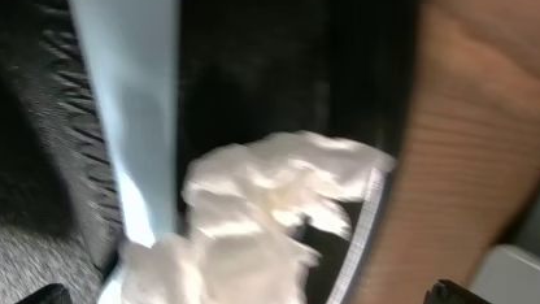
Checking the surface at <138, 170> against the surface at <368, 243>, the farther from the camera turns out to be the surface at <368, 243>.
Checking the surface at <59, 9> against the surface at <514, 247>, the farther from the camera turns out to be the surface at <514, 247>.
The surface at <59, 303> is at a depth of 8.6 centimeters.
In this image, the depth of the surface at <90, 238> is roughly 10.6 centimeters.
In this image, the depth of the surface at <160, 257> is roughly 8.9 centimeters.
